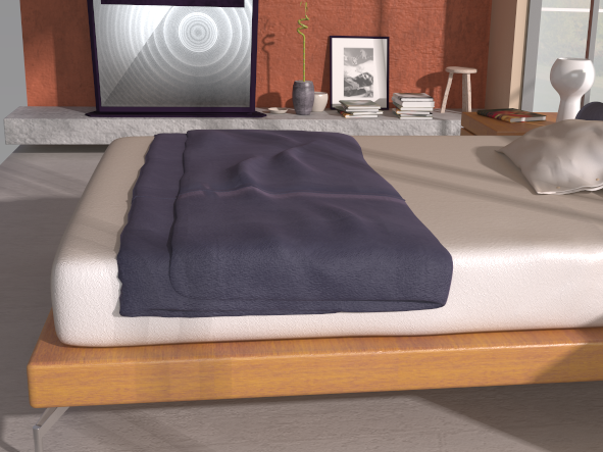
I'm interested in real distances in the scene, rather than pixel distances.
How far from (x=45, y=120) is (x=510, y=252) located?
177 inches

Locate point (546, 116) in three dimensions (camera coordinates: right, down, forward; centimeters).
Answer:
(133, -60, 487)

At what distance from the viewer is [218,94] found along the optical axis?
6447mm

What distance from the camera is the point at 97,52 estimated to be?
6303mm

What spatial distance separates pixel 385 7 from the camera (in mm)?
6883

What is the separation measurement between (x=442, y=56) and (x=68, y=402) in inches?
207

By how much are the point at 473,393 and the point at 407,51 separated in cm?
453

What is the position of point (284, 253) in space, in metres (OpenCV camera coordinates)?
(-0.04, 0.07, 2.39)

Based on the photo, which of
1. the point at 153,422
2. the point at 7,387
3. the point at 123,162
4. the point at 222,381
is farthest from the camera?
the point at 123,162

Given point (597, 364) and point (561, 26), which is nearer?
point (597, 364)

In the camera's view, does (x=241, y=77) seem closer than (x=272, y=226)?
No

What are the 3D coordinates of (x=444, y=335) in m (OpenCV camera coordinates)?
(0.41, 0.31, 2.55)

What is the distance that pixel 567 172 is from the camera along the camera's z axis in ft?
10.4

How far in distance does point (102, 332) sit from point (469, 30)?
17.2 ft

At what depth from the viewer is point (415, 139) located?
4104mm

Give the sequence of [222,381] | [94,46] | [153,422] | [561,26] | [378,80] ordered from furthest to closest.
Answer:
[561,26] > [378,80] > [94,46] > [153,422] > [222,381]

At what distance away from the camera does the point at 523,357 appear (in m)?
2.51

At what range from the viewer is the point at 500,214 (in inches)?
111

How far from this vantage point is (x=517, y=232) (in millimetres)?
2646

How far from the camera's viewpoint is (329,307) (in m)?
2.44

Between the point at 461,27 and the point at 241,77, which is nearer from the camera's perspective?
the point at 241,77

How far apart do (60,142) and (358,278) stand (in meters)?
4.37

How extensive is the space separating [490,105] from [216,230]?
493 cm
